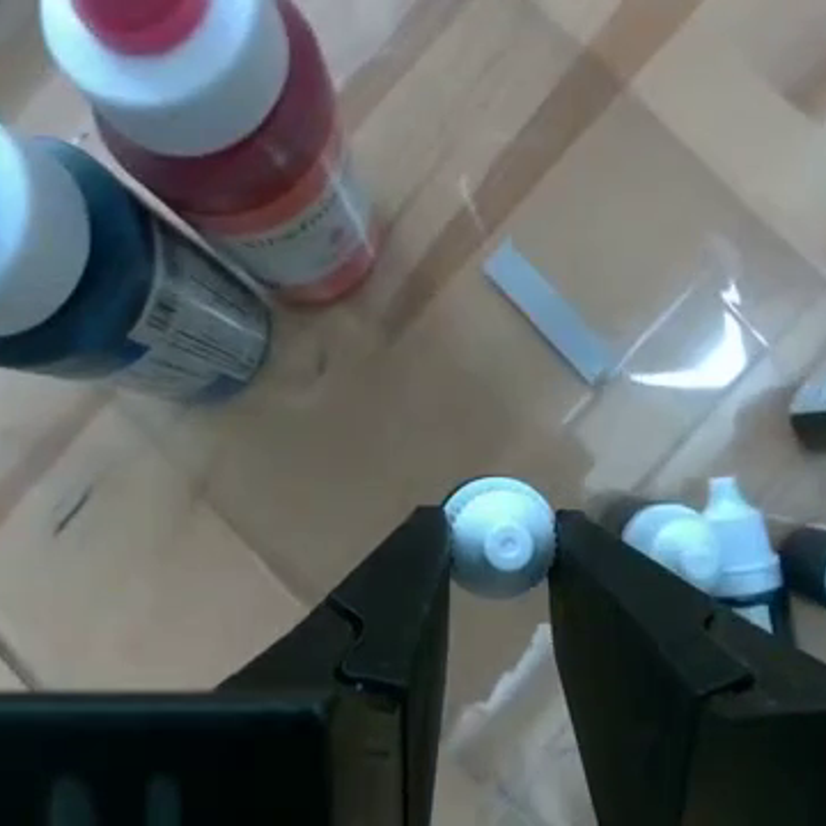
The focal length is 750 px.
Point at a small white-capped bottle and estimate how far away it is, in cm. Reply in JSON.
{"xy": [501, 515], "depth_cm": 10.0}
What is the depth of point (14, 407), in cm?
19.0
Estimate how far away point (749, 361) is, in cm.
18.4
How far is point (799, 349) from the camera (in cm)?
18.4
